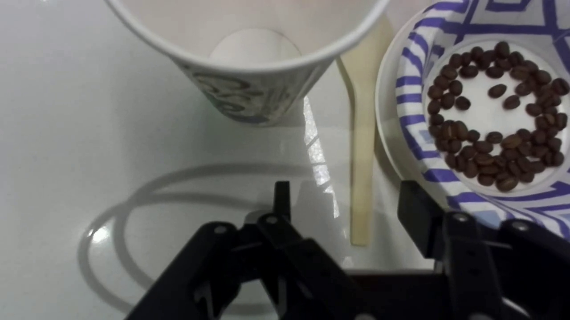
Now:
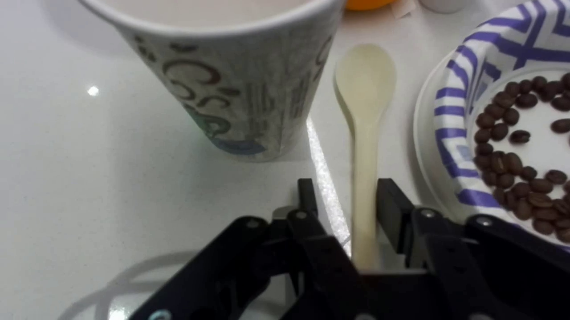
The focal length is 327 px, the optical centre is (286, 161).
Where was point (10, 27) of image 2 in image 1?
out of view
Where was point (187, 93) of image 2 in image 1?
[211, 88]
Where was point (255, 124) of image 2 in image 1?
[267, 108]
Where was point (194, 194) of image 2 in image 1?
[200, 155]
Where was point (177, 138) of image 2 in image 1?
[179, 100]
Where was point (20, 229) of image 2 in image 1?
[35, 186]
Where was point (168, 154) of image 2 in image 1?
[171, 115]
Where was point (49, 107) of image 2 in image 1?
[41, 61]
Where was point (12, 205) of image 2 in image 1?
[22, 163]
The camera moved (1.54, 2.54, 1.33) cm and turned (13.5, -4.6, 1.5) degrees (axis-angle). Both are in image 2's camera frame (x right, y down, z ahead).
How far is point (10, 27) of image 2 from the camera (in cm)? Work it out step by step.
In image 1: out of view, so can't triangulate
Depth ≈ 22.1 cm
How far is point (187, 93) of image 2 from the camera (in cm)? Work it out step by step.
In image 1: (211, 88)
Lens distortion: small
Without the rotation = (211, 88) rotated by (-13.5, 4.6, -1.5) degrees = (239, 168)
Disparity in y = 168 - 93 = 75 px
Pixels from centre = 168 - 161 = 7 px
Depth = (focal length · move down - pixels from centre · move ahead) / disparity = (327 · 2.54 - 7 · 1.33) / 75 = (830.58 - 9.31) / 75 = 821.27 / 75 = 11.0 cm
